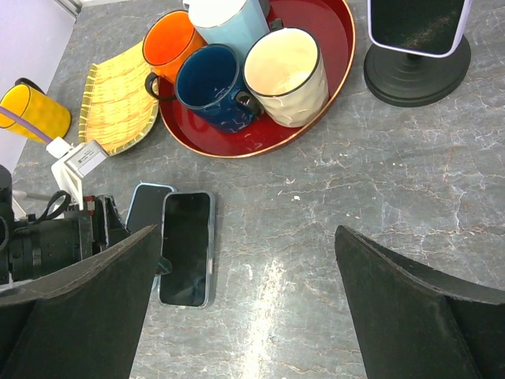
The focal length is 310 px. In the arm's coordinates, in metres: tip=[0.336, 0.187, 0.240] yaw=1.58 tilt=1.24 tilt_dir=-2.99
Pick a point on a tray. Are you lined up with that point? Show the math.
Tray: pixel (327, 19)
Spot straight below the gripper: (326, 270)
Error right in the picture ≈ 0.035 m
Error up in the picture ≈ 0.342 m
Picture right, in the arm's axes = (cos(yaw), sin(yaw)) = (cos(1.58), sin(1.58)) = (-0.009, 1.000)
Picture up, in the arm's axes = (-sin(yaw), cos(yaw)) = (-1.000, -0.009)
Move = error right × picture right + error up × picture up = 0.035 × (-0.009, 1.000) + 0.342 × (-1.000, -0.009) = (-0.342, 0.032) m
Target = tip + move = (0.336, 0.187) + (-0.342, 0.032) = (-0.006, 0.219) m
Length of the move = √((-0.342)² + 0.032²) = 0.343 m
Lined up (within 0.02 m)? 0.343 ≥ 0.02, so no
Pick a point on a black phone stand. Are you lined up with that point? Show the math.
Black phone stand: pixel (405, 80)
Spot straight below the gripper: (326, 270)
Error right in the picture ≈ 0.114 m
Error up in the picture ≈ 0.205 m
Picture right, in the arm's axes = (cos(yaw), sin(yaw)) = (cos(1.58), sin(1.58)) = (-0.009, 1.000)
Picture up, in the arm's axes = (-sin(yaw), cos(yaw)) = (-1.000, -0.009)
Move = error right × picture right + error up × picture up = 0.114 × (-0.009, 1.000) + 0.205 × (-1.000, -0.009) = (-0.206, 0.112) m
Target = tip + move = (0.336, 0.187) + (-0.206, 0.112) = (0.130, 0.299) m
Length of the move = √((-0.206)² + 0.112²) = 0.234 m
Lined up (within 0.02 m)? 0.234 ≥ 0.02, so no
